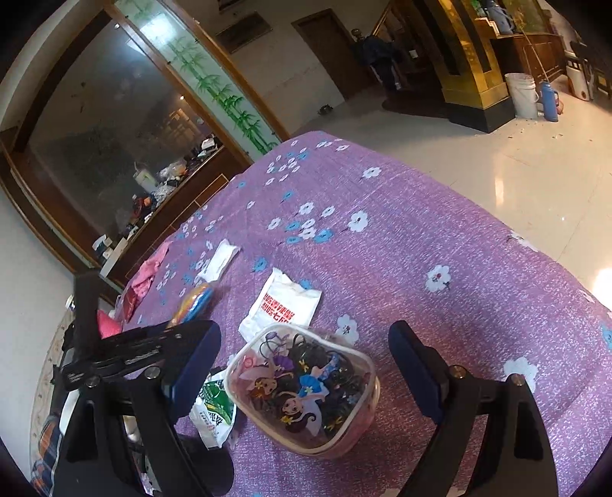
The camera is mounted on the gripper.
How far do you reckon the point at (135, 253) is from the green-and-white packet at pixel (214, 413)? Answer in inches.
about 56.4in
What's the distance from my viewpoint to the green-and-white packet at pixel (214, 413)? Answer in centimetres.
about 14.8cm
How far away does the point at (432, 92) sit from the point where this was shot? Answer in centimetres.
about 171.5cm
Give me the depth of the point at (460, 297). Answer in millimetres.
about 120mm
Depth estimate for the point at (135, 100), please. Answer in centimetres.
about 84.5cm
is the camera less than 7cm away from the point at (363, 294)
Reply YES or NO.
NO
